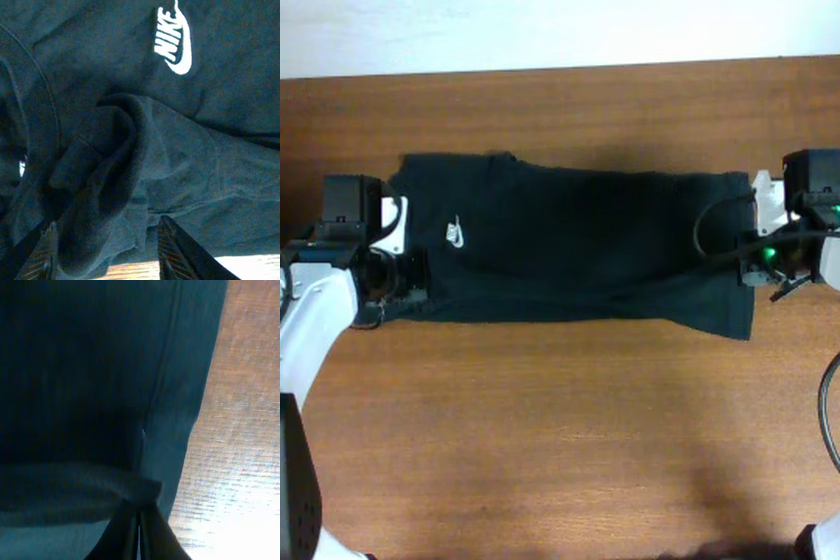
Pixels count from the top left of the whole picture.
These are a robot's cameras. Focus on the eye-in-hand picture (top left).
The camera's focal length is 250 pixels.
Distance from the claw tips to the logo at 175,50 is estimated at 4.3 inches.
